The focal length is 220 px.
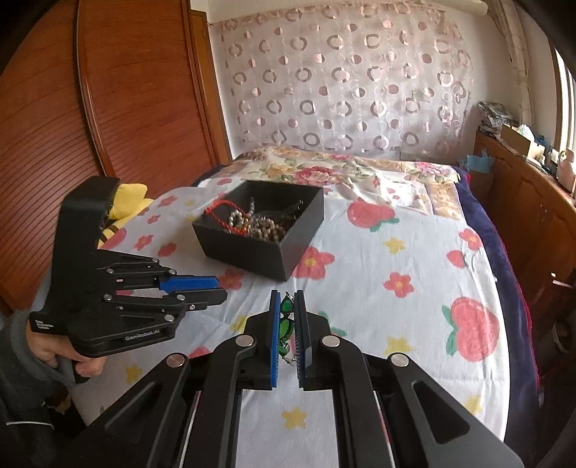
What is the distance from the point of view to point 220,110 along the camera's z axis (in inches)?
76.30

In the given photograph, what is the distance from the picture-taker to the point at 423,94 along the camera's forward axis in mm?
1271

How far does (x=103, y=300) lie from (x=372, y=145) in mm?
2110

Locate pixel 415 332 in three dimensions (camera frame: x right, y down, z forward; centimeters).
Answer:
(12.3, 8.5, 17.3)

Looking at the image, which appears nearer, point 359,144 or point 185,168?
point 185,168

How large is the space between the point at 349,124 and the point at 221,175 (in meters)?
1.284

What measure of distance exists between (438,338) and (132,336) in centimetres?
24.9

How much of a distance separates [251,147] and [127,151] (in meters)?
1.613

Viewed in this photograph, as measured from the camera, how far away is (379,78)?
1.347 meters

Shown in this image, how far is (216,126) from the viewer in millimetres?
1933

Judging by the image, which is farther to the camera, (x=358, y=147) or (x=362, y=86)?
(x=358, y=147)

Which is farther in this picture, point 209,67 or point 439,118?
point 209,67

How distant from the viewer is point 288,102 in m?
1.753

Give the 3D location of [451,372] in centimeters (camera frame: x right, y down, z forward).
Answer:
(14.8, 11.6, 13.1)

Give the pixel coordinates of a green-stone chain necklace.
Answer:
(286, 320)

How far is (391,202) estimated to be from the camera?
82.2cm

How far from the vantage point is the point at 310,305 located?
0.218 meters

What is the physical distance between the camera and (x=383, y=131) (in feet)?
5.405
